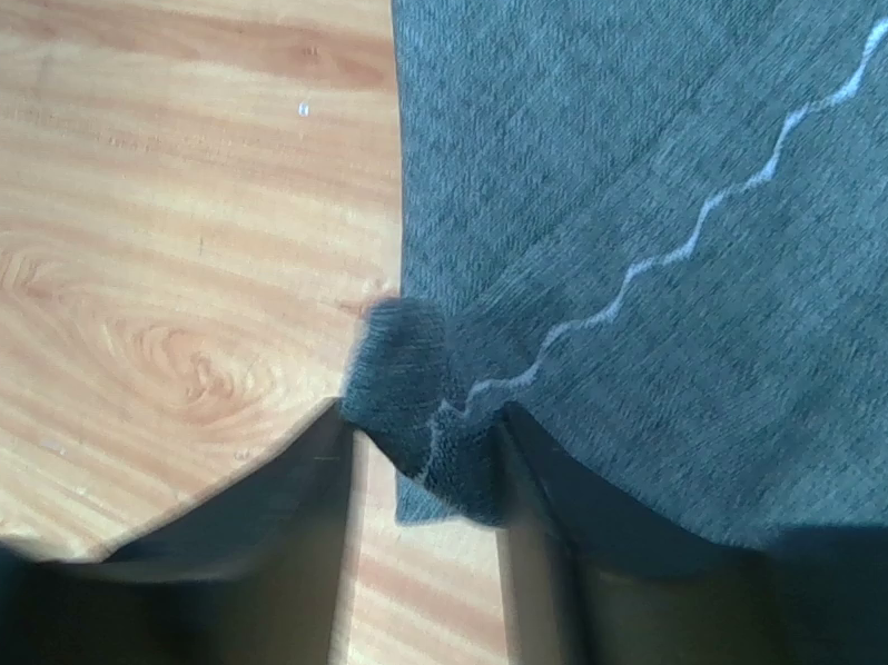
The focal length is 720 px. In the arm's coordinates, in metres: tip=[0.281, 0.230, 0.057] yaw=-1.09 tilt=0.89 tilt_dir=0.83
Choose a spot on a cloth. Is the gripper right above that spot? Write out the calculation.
Cloth: pixel (776, 148)
Spot straight below the gripper: (447, 410)
Offset right in the image ≈ 0.066 m
Offset up in the image ≈ 0.056 m
Image right, in the arm's axes = (cos(yaw), sin(yaw)) = (cos(-1.09), sin(-1.09)) = (0.462, -0.887)
Image up, in the arm's axes = (-sin(yaw), cos(yaw)) = (0.887, 0.462)
Move = offset right × image right + offset up × image up = 0.066 × (0.462, -0.887) + 0.056 × (0.887, 0.462) = (0.080, -0.033) m
Target = tip + move = (0.281, 0.230) + (0.080, -0.033) = (0.361, 0.197) m
Distance to move = √(0.080² + (-0.033)²) = 0.087 m
Lined up (within 0.02 m)? 0.087 ≥ 0.02, so no
